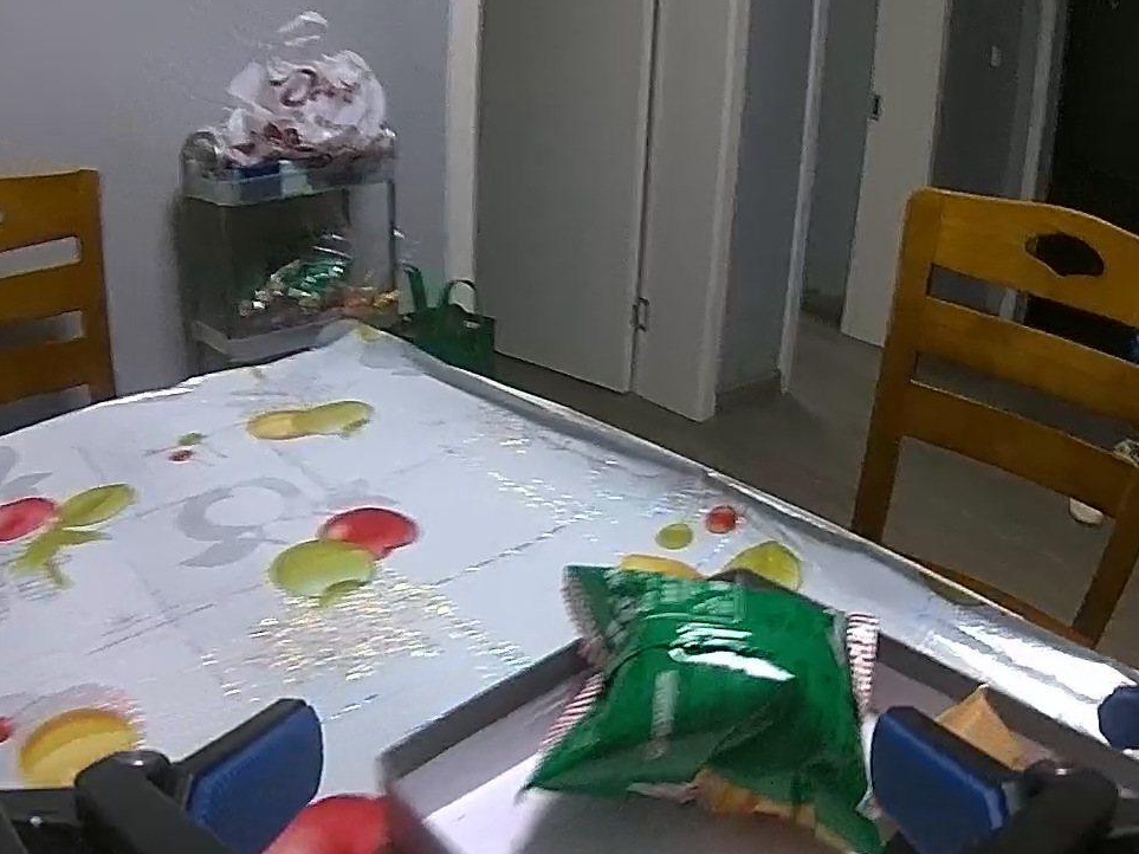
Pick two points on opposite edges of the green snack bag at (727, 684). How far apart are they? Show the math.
True span ≈ 7.6 cm
Edge pixels: (704, 802), (748, 586)
Apparent span = √((748 − 704)² + (802 − 586)²) = 220 px
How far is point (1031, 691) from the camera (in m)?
0.344
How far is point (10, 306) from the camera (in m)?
1.073
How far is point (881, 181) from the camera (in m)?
3.211
